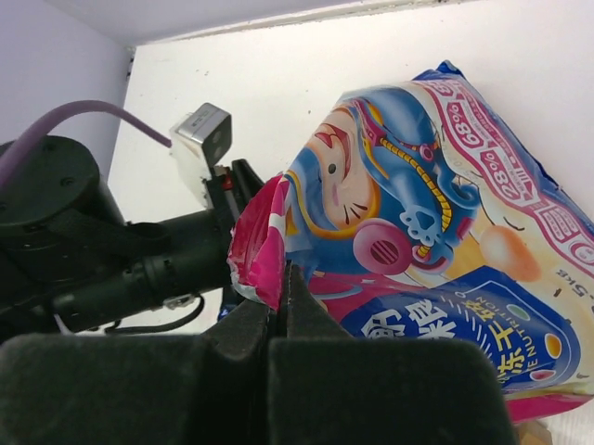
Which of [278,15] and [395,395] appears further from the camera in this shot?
[278,15]

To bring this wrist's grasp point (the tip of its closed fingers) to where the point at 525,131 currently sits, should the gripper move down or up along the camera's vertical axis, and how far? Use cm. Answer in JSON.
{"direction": "up", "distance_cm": 11.5}

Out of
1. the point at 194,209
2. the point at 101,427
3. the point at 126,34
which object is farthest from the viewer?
the point at 126,34

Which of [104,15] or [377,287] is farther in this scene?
[104,15]

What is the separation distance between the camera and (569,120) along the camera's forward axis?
1.142 feet

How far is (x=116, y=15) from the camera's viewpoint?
65.7cm

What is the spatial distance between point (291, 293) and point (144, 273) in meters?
0.147

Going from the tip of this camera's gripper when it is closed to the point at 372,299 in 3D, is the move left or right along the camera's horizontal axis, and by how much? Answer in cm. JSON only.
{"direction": "right", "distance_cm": 4.1}

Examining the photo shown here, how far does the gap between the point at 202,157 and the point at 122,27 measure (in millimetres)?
601

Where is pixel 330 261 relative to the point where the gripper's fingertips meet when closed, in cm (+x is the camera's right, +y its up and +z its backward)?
(2.1, 0.1, -3.0)

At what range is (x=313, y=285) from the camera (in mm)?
167

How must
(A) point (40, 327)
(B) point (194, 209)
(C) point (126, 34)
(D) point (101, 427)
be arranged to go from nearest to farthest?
(D) point (101, 427) < (A) point (40, 327) < (B) point (194, 209) < (C) point (126, 34)

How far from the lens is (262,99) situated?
554 millimetres

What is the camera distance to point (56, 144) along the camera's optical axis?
0.182 m

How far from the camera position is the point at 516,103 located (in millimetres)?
374

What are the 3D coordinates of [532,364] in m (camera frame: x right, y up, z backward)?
(0.137, -0.083, -0.212)

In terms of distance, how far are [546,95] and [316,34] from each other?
30.6cm

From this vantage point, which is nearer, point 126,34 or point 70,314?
point 70,314

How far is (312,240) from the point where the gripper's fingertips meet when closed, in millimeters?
31

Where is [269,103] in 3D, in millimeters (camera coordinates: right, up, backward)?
(-45, 182, -545)

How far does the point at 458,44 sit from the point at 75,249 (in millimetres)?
433

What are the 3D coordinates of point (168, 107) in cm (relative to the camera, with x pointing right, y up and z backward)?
(-24.1, 21.6, -66.7)

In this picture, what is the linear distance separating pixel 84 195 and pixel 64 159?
0.025m

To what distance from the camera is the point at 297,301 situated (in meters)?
0.103

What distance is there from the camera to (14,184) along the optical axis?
0.166 meters

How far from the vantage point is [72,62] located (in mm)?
703

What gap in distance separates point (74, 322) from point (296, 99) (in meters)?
0.406
